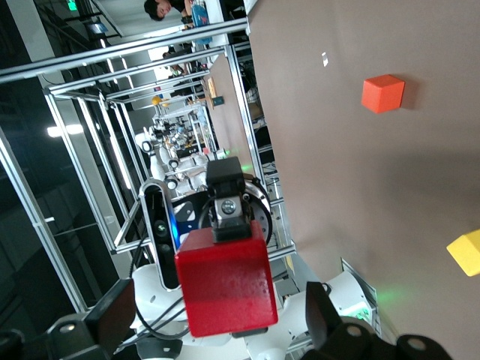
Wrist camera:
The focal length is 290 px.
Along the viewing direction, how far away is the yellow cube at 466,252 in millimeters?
roughly 417 mm

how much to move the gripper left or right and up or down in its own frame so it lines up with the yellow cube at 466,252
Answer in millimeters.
right 339 mm / down 72 mm

